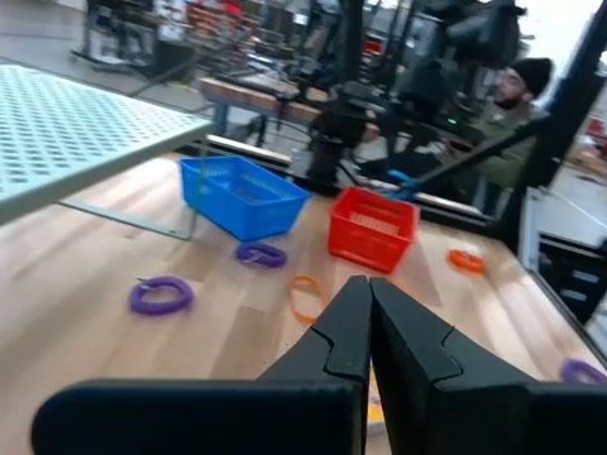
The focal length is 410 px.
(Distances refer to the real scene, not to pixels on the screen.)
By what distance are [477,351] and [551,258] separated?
2.741ft

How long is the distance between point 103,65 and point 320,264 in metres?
4.144

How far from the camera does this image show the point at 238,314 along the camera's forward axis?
380mm

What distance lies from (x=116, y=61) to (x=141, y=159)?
4.150 meters

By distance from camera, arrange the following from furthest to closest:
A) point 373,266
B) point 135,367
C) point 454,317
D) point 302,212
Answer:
1. point 302,212
2. point 373,266
3. point 454,317
4. point 135,367

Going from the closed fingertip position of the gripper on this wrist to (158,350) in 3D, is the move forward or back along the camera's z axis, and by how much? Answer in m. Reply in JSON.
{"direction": "forward", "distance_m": 0.211}

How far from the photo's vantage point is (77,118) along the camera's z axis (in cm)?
34.1

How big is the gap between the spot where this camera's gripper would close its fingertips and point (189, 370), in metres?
0.239

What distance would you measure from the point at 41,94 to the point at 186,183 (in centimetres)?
20.1

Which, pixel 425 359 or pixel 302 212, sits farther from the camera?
pixel 302 212

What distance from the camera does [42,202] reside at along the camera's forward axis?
0.220 meters

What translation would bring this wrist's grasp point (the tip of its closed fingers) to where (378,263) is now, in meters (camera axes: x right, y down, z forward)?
(0.080, 0.026, 0.411)

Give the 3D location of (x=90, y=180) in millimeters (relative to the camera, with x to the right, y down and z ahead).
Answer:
(-130, -29, 257)

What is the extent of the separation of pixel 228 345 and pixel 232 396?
0.321m

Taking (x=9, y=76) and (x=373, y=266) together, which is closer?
(x=9, y=76)

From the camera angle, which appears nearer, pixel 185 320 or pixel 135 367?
pixel 135 367

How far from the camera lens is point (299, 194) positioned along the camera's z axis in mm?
563

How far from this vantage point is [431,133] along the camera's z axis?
0.506 meters

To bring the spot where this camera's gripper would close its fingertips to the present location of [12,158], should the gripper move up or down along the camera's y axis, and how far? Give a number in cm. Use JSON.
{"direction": "up", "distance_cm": 5.9}

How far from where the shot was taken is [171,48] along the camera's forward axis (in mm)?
3652

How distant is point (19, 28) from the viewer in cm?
388.6

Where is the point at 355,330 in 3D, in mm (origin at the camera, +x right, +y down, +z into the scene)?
(10, 19, 75)

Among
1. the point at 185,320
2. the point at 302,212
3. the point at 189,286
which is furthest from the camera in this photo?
the point at 302,212

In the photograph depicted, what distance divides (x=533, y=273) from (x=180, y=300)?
0.546 meters

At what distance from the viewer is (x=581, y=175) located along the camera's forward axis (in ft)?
10.860

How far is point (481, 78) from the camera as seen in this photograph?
47.7cm

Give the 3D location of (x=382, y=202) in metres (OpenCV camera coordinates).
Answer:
(0.126, -0.039, 0.644)
